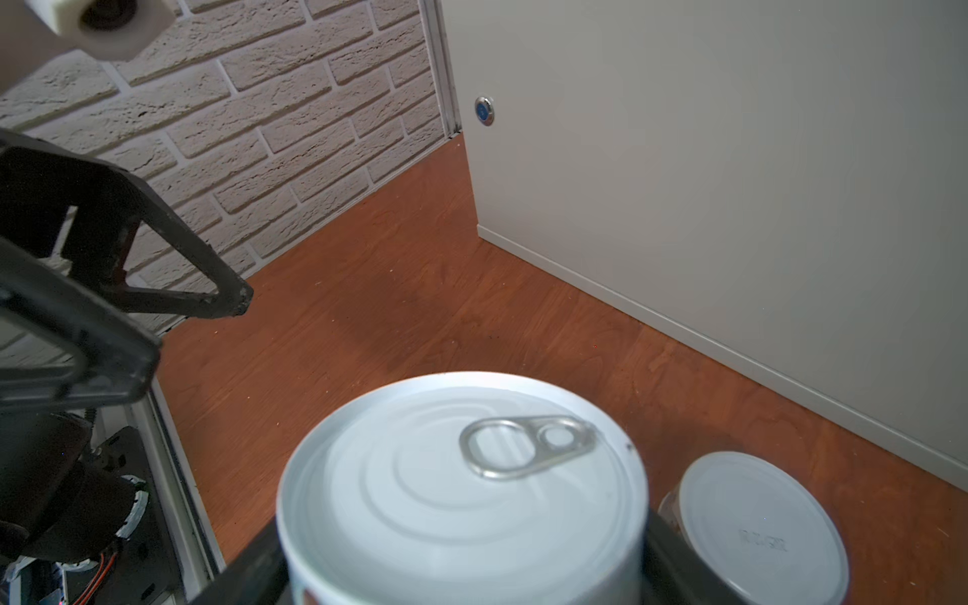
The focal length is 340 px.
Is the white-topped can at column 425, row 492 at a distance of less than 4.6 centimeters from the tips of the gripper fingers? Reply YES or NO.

YES

